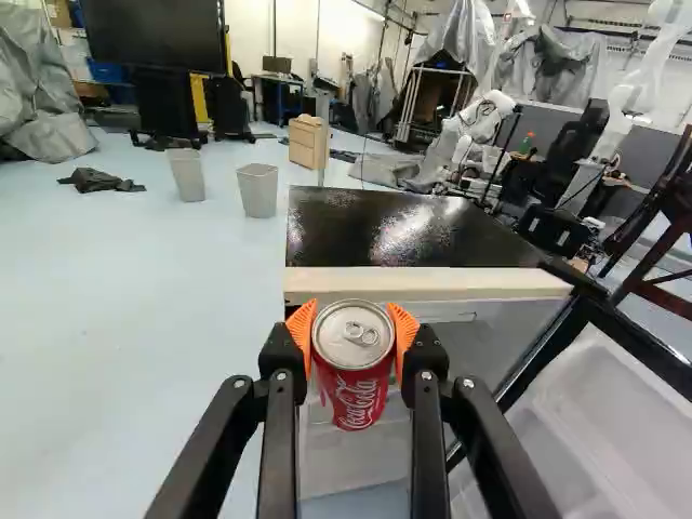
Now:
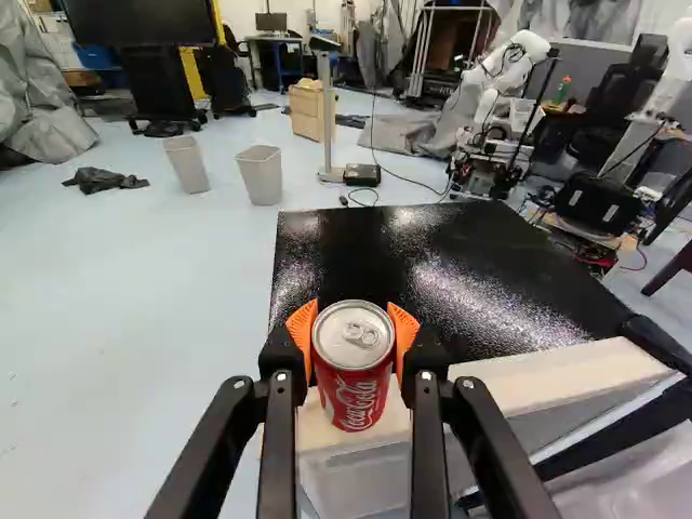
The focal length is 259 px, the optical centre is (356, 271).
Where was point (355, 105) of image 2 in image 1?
[347, 143]
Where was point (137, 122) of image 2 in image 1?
[139, 135]
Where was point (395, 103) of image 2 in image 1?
[384, 145]
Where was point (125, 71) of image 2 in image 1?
[135, 89]
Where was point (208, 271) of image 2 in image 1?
[198, 269]
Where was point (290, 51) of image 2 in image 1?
[291, 91]
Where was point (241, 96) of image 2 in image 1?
[243, 124]
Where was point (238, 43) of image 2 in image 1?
[244, 79]
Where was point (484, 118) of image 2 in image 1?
[460, 159]
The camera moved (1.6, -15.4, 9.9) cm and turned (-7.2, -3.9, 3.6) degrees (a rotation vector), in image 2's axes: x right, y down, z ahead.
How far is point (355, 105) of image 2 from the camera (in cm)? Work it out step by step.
Same point in image 1: (347, 143)
Lens distortion: small
Without the rotation = (347, 143) rotated by (7.2, 3.9, -3.6) degrees = (355, 100)
Disparity in y = 100 - 105 = -5 px, too small to triangulate
Depth by eye ≈ 518.5 cm
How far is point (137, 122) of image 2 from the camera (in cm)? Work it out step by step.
Same point in image 1: (139, 135)
Lens distortion: small
Without the rotation = (139, 135) rotated by (7.2, 3.9, -3.6) degrees = (144, 114)
Disparity in y = 114 - 122 = -8 px, too small to triangulate
Depth by eye ≈ 364.0 cm
